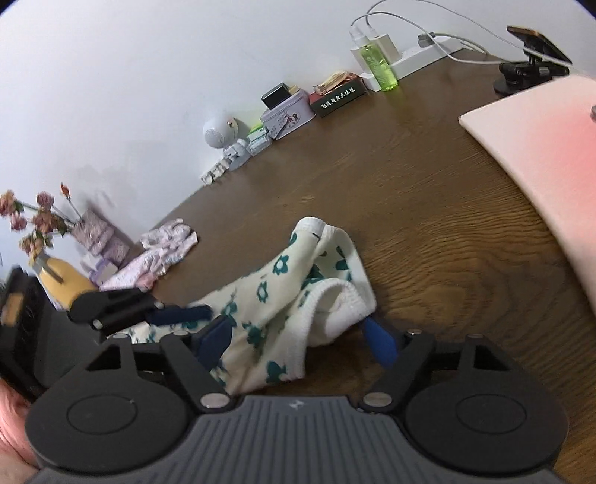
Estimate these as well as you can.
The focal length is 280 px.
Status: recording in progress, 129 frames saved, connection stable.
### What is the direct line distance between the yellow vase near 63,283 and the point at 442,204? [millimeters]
About 1023 millimeters apart.

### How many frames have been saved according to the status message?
129 frames

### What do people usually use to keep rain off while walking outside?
An umbrella

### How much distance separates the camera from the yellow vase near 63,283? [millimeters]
The yellow vase near 63,283 sits about 682 millimeters away.

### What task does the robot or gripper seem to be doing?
Handling or folding a cloth

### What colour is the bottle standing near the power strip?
The bottle is green.

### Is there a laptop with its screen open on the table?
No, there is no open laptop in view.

